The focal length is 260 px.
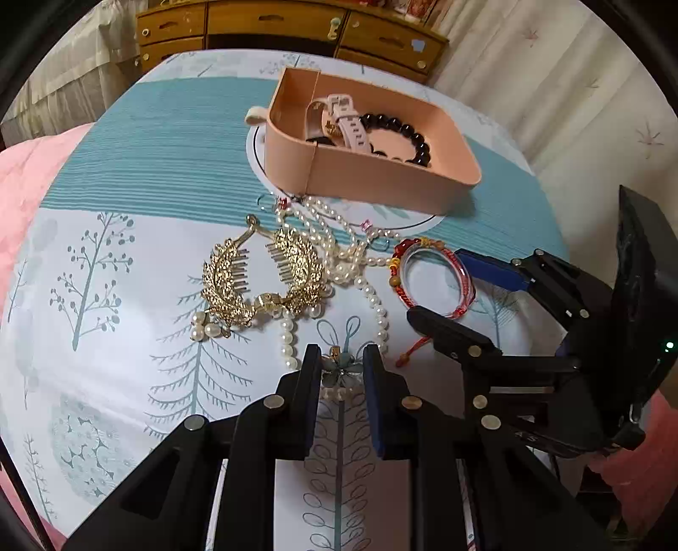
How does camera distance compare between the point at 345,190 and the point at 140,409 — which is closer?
the point at 140,409

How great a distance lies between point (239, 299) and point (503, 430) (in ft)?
0.47

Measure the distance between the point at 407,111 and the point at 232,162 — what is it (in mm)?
187

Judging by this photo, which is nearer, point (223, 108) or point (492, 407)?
point (492, 407)

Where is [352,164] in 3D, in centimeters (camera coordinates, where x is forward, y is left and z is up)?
(15.5, -1.0, 7.9)

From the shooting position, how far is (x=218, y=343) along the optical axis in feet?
0.44

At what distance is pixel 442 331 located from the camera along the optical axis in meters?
0.13

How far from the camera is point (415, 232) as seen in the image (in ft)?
0.64

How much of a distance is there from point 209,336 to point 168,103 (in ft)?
0.90

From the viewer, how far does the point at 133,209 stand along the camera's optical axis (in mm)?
146

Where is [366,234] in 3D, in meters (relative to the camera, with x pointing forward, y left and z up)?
(0.183, -0.021, 0.038)

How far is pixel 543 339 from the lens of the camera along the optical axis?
0.649 ft

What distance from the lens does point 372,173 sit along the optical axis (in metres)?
0.17

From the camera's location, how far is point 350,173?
164mm

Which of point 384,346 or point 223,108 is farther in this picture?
point 223,108

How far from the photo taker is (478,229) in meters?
0.22

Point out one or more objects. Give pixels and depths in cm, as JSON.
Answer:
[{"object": "flower clip", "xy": [339, 371], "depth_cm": 14.5}, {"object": "gold comb", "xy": [259, 276], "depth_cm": 15.3}]
